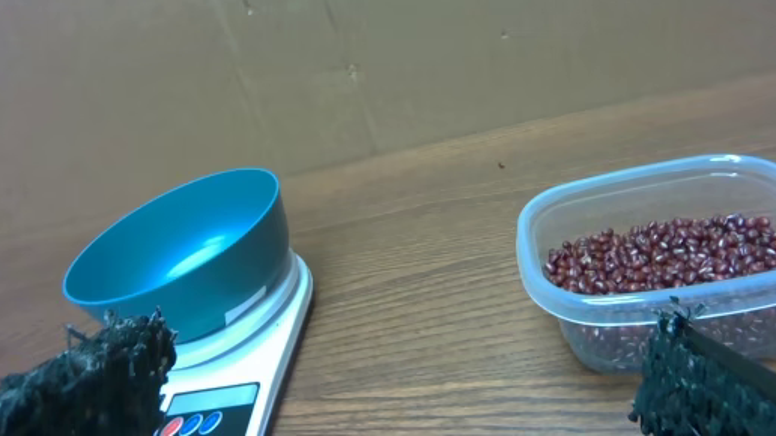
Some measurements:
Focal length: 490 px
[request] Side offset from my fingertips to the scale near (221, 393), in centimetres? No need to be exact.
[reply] 13 cm left
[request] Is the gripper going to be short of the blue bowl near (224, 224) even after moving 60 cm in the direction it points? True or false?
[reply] false
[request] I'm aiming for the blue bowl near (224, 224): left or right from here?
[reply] left
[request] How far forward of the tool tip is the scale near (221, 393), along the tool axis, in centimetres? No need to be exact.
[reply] 16 cm
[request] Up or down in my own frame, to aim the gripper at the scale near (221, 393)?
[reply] down
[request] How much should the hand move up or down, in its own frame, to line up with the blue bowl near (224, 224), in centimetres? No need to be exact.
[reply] 17 cm down
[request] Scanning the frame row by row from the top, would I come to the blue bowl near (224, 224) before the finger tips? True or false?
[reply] true
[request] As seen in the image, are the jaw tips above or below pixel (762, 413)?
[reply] above
